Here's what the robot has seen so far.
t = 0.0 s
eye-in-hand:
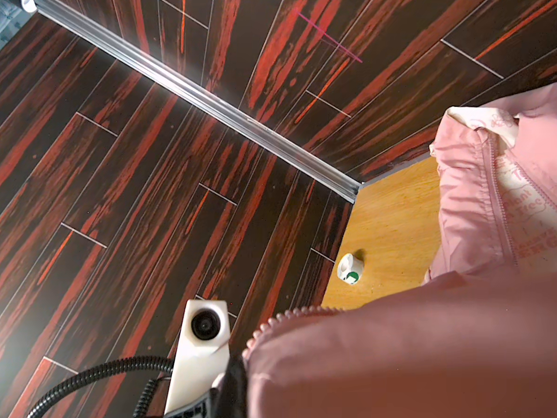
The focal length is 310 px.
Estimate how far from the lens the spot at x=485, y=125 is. 39.5 cm
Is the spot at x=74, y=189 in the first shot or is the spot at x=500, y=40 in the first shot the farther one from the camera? The spot at x=74, y=189 in the first shot
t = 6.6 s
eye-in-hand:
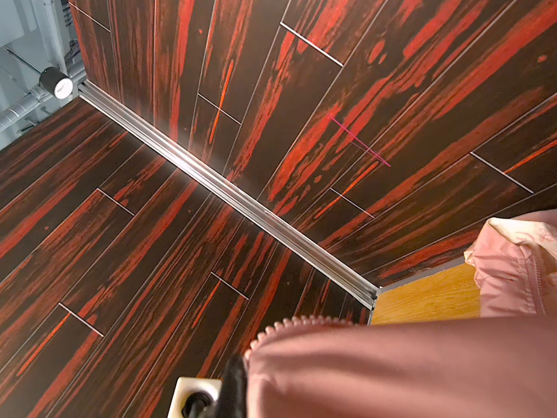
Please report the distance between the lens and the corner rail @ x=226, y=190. 83.9 cm
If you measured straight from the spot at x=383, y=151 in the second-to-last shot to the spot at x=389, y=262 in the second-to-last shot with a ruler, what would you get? 25.6 cm
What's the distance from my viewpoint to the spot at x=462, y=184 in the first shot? 41.3 cm
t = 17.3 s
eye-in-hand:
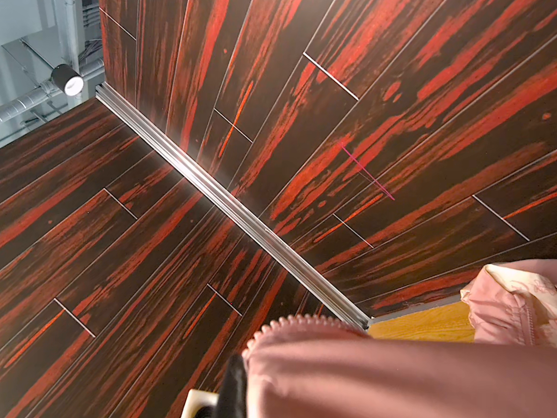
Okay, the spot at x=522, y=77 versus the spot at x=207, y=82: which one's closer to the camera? The spot at x=522, y=77
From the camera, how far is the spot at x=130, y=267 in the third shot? 68.9 cm
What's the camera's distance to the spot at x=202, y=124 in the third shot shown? 72.5 cm
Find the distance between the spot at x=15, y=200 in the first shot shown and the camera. 63.0 cm
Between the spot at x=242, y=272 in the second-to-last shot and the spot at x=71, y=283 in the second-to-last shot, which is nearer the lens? The spot at x=71, y=283 in the second-to-last shot
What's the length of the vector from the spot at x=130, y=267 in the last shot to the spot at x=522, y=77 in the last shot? 74.0 cm
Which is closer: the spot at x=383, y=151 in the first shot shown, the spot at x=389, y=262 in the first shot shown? The spot at x=389, y=262 in the first shot shown
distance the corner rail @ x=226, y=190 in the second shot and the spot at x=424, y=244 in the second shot 47.8 cm
